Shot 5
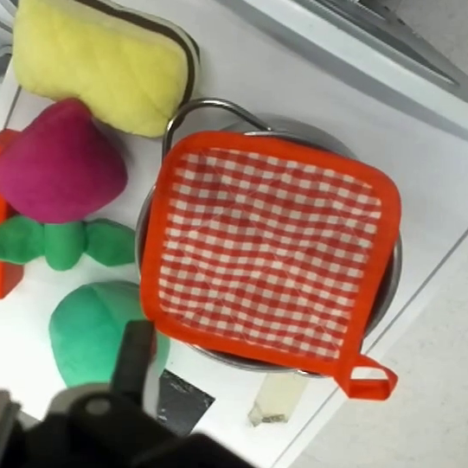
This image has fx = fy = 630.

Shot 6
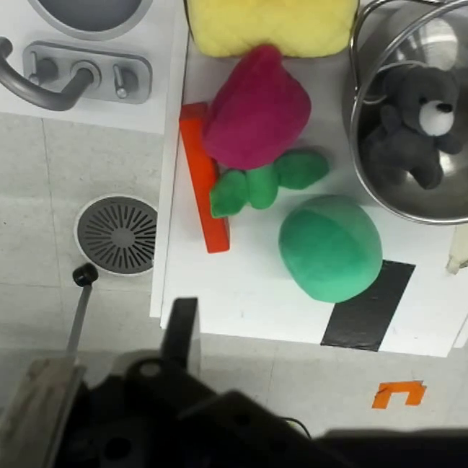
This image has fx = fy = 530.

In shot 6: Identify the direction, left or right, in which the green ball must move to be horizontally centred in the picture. Left
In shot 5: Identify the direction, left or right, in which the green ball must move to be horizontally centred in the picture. Right
